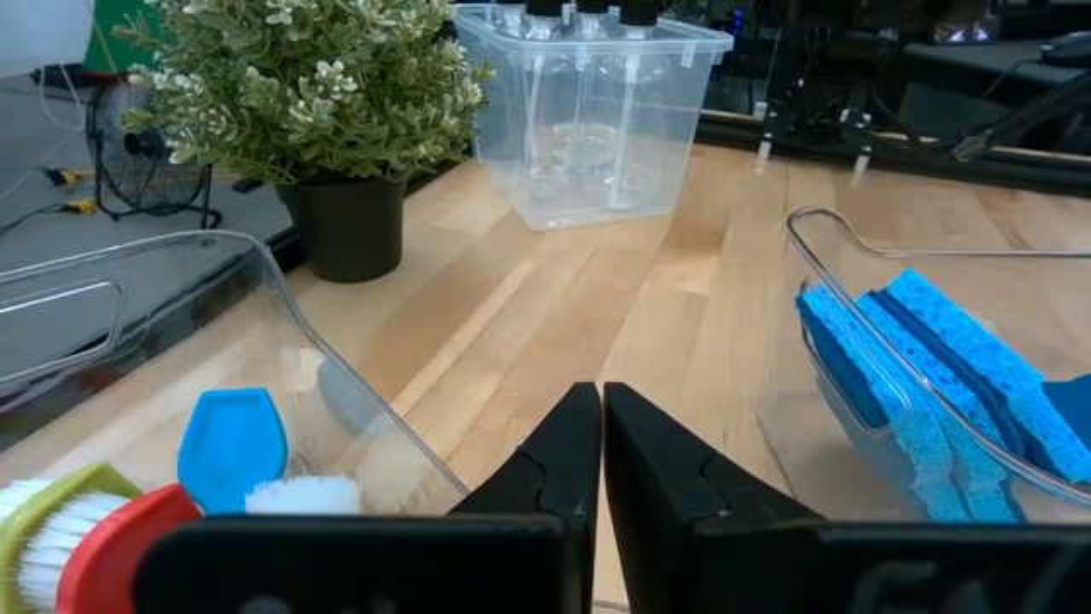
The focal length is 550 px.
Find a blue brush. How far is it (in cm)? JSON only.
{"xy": [232, 454], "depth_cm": 22.0}
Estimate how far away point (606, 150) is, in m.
0.449
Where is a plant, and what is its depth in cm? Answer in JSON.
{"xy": [316, 91], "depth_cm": 27.2}
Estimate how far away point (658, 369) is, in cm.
32.7
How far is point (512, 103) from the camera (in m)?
0.431
